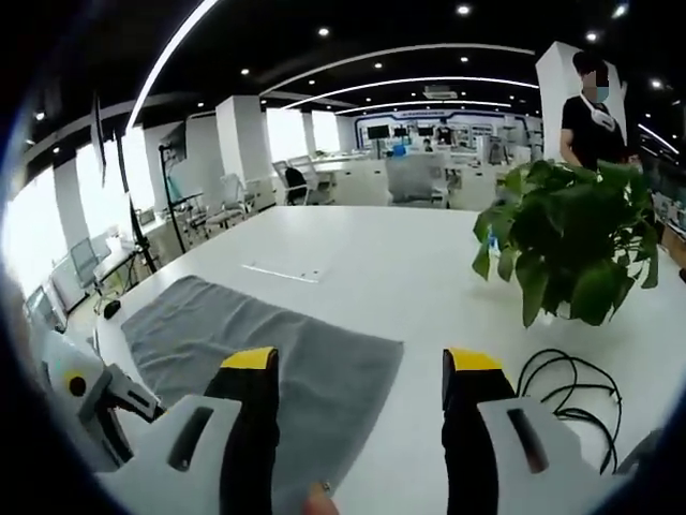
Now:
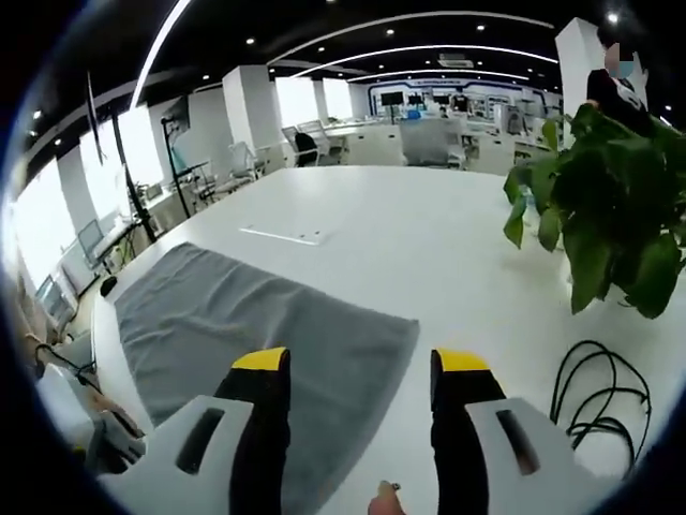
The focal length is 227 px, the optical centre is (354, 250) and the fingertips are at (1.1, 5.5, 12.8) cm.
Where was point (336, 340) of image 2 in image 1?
[338, 359]
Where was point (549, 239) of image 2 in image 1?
[505, 272]
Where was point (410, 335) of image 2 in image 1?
[396, 353]
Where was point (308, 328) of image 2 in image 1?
[316, 351]
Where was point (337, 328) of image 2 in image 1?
[339, 350]
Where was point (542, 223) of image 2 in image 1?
[501, 259]
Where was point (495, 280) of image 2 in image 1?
[465, 308]
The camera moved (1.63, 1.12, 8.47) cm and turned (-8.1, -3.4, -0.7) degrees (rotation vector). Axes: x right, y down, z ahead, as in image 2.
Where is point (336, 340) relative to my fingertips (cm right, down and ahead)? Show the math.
In image 1: (338, 359)
Lens distortion: too large to triangulate
Estimated depth ≈ 26.1 cm
Right of the camera ≈ -2.3 cm
Down from the camera ≈ 11.0 cm
Offset = (right, down, depth) - fingertips = (-2.3, 11.0, 26.1) - (1.1, 5.5, 12.8) = (-3.4, 5.5, 13.3) cm
Is that point where the fingertips would close? no
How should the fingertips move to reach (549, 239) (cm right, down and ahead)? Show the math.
In image 1: (505, 272)
Lens distortion: too large to triangulate
Estimated depth ≈ 20.1 cm
Right of the camera ≈ 23.8 cm
Down from the camera ≈ -1.3 cm
Offset = (right, down, depth) - fingertips = (23.8, -1.3, 20.1) - (1.1, 5.5, 12.8) = (22.7, -6.8, 7.3) cm
Is that point where the fingertips would close? no
